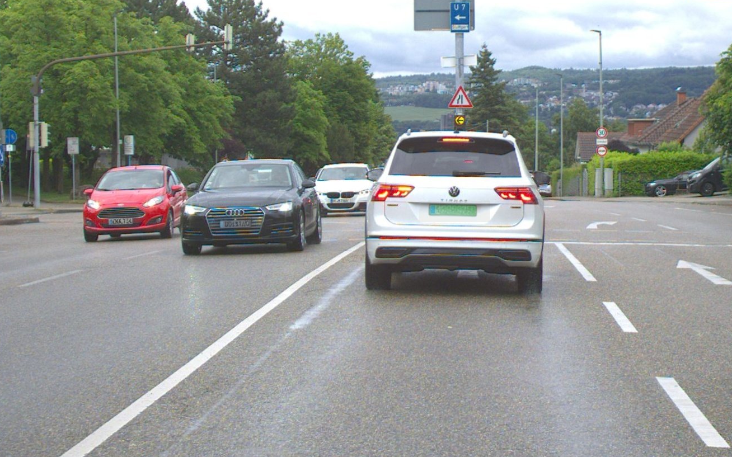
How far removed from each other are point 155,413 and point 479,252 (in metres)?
7.98

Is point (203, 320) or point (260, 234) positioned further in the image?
point (260, 234)

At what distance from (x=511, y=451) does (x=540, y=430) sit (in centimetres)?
80

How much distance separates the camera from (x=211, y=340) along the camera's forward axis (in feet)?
50.6

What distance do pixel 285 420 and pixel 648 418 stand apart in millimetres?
2054

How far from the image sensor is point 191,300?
18.9m

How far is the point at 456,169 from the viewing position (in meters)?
18.7

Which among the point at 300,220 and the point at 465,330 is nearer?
the point at 465,330

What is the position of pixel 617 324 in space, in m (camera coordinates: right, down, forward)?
(2.13, 0.81, 16.24)

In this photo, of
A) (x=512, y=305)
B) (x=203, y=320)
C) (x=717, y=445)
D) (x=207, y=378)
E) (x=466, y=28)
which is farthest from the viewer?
(x=466, y=28)

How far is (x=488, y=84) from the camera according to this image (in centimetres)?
6266

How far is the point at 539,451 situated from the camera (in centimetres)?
978

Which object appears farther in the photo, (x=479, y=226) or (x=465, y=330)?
(x=479, y=226)

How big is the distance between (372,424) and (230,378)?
2.17 meters

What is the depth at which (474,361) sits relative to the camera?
13518 millimetres

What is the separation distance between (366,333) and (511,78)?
157ft

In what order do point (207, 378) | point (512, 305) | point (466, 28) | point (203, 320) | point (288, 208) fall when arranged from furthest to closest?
point (466, 28)
point (288, 208)
point (512, 305)
point (203, 320)
point (207, 378)

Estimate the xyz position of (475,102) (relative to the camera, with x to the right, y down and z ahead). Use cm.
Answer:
(361, -411, 6287)

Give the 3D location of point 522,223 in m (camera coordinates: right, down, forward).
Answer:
(1.53, -0.05, 18.68)

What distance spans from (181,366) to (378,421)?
2935 mm

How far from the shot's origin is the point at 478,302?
60.2ft

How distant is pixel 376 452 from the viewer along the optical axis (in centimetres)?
962

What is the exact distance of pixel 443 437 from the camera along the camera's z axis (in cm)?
1003
